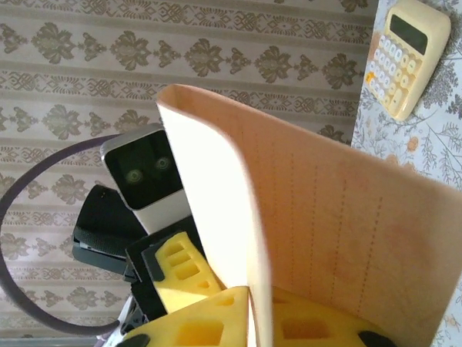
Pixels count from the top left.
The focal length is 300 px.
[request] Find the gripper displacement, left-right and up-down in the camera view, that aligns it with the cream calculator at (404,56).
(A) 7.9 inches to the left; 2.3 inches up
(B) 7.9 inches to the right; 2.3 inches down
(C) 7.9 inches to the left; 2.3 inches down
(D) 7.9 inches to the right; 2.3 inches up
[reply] D
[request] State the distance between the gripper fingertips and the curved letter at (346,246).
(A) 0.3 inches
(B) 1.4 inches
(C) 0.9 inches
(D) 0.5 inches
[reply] B
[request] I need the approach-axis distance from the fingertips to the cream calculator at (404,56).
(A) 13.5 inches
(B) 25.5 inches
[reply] A
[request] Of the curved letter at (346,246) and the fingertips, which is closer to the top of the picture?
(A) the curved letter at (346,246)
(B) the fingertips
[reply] A
